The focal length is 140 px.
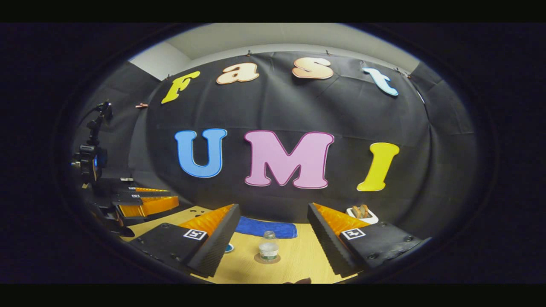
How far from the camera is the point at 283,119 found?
0.617m

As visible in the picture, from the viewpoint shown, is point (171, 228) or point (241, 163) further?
point (241, 163)

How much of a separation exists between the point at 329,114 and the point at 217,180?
0.679 meters

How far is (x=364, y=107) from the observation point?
55.1 cm

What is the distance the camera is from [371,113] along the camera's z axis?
550 millimetres

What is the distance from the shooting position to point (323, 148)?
1.987 feet

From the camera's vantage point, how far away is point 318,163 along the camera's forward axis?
619 millimetres

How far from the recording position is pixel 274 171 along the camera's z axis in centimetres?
65.2

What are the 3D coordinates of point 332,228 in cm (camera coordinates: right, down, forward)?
(4.8, 5.4, 9.0)

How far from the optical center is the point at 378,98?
20.88 inches

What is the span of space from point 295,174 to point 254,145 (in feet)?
0.798

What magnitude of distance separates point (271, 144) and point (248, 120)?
18.1 cm

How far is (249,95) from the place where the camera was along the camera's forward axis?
24.74 inches

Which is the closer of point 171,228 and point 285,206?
point 171,228

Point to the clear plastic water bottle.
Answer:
[268,246]

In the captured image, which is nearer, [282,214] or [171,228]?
[171,228]

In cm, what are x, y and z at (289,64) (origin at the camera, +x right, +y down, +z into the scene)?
(10.7, -63.4, 57.1)

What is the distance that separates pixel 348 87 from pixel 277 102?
0.406m
